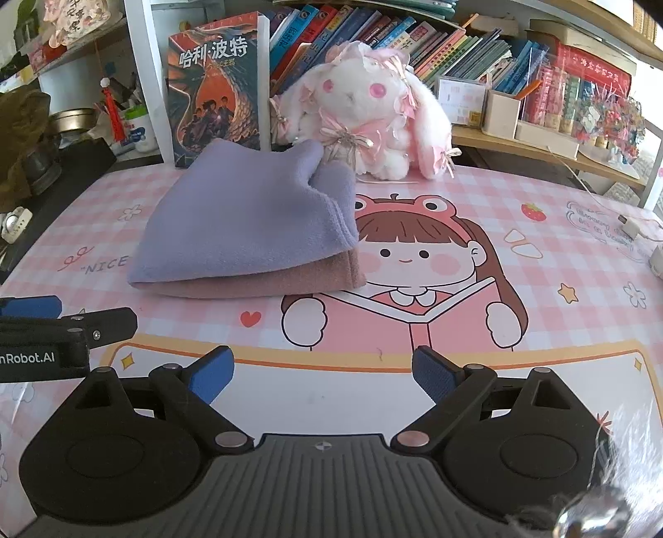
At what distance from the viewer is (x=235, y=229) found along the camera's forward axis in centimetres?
22.0

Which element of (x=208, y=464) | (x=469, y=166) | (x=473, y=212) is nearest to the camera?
(x=208, y=464)

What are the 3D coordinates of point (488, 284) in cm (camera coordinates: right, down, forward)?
(14.7, 0.7, 24.4)

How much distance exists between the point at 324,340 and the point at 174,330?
0.122 m

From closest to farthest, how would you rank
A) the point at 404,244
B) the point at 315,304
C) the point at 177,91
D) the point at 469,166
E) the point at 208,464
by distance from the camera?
the point at 208,464 < the point at 315,304 < the point at 404,244 < the point at 177,91 < the point at 469,166

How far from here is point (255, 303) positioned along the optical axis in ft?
0.804

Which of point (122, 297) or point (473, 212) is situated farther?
point (473, 212)

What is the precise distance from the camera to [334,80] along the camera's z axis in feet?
1.006

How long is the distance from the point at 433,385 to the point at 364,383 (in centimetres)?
9.5

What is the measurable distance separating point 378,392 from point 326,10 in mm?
503

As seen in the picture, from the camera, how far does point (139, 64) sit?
1.117ft

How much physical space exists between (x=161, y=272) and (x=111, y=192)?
344 mm

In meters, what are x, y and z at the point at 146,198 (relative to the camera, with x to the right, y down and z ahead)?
(-0.253, -0.114, 0.389)

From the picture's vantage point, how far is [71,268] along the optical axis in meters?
0.295

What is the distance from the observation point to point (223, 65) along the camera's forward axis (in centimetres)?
33.3

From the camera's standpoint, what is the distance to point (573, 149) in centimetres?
35.3

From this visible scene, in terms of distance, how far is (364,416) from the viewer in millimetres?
177

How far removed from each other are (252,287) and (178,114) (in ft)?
1.125

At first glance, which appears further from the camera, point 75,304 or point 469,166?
point 469,166

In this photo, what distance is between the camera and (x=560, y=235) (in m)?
0.288

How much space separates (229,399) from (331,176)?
19.9 cm

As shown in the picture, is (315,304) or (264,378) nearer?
(264,378)

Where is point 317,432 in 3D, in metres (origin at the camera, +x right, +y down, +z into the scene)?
(-0.002, 0.094, 0.171)
